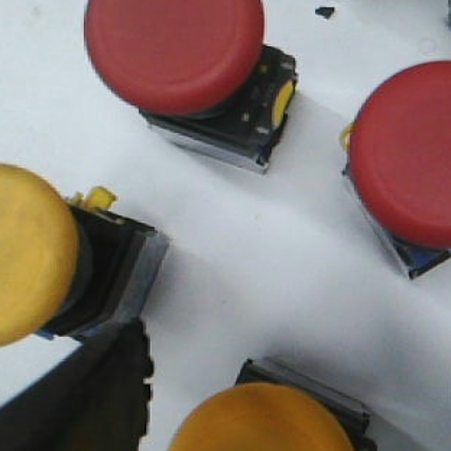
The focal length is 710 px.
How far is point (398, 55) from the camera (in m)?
0.221
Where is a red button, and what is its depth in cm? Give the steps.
Position in the image: (445, 136)
Opposite edges: (445, 62), (445, 247)
Apparent span = 247 - 62 = 185 px
True span ≈ 3.7 cm
Distance from the camera = focal length × true span / apparent span = 710 × 3.7 / 185 = 14.2 cm
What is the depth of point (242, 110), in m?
0.182
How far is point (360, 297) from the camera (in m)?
0.210
